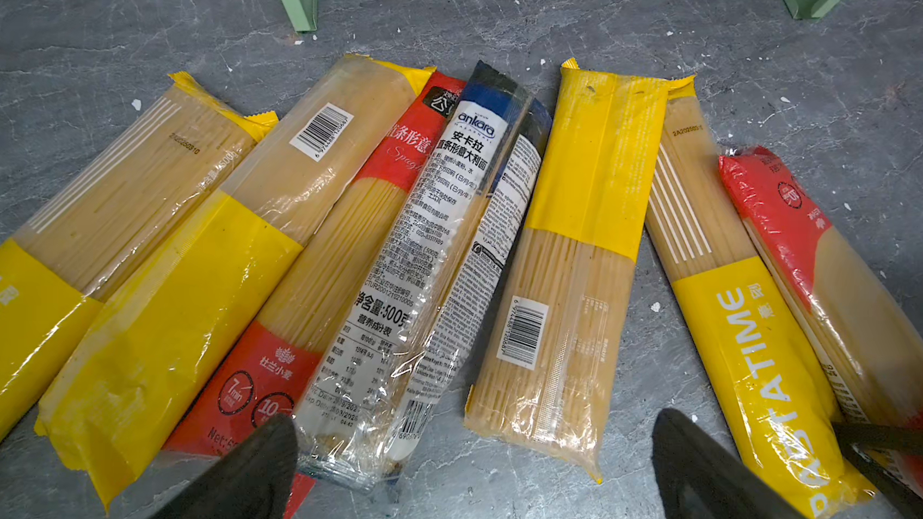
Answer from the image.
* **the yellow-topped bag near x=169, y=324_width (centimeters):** 6.6
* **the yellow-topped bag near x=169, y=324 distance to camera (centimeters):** 20.6
